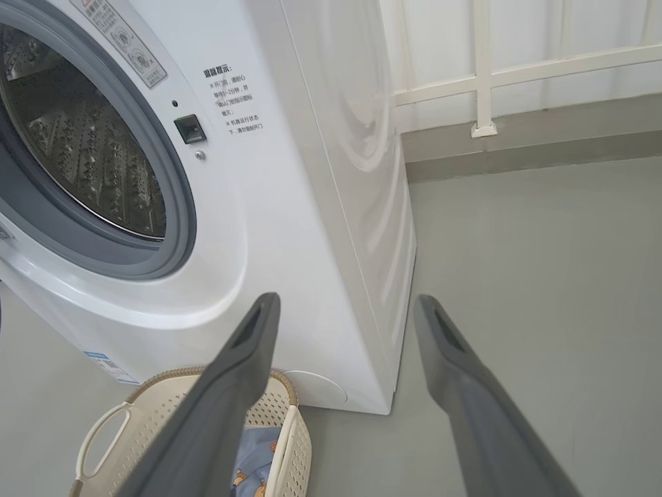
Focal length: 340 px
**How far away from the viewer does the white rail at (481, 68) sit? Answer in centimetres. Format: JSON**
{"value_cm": 87}

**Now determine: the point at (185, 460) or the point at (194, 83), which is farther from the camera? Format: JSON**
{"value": "point at (194, 83)"}

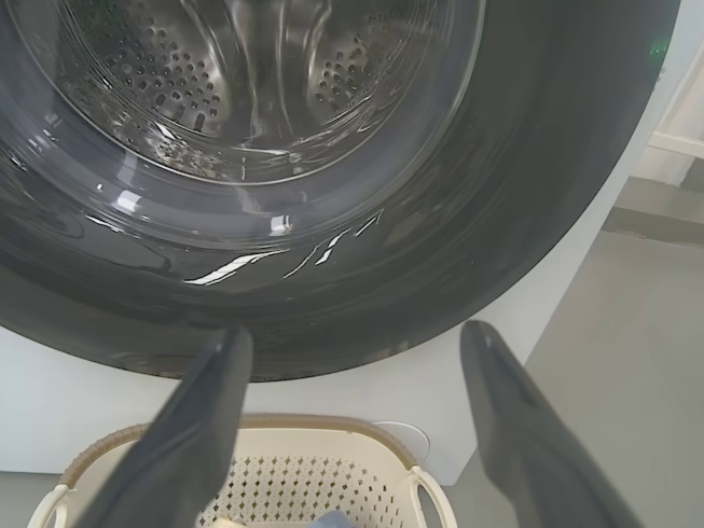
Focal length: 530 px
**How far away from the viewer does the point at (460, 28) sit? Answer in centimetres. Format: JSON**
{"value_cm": 29}

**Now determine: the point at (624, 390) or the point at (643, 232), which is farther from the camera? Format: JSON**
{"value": "point at (643, 232)"}

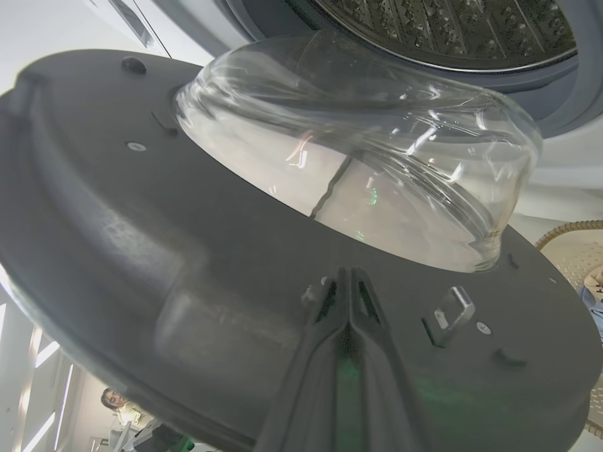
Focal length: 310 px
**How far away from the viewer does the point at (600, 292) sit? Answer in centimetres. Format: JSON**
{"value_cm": 37}

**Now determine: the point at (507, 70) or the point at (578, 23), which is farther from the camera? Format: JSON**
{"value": "point at (507, 70)"}

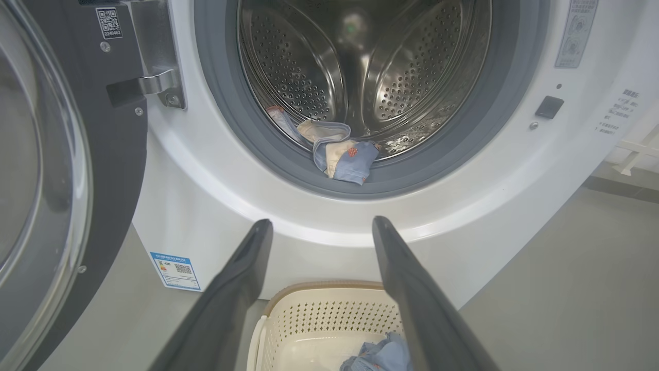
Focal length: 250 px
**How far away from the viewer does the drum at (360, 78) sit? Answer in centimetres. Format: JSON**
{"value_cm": 54}

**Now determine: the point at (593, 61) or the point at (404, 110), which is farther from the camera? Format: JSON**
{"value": "point at (404, 110)"}

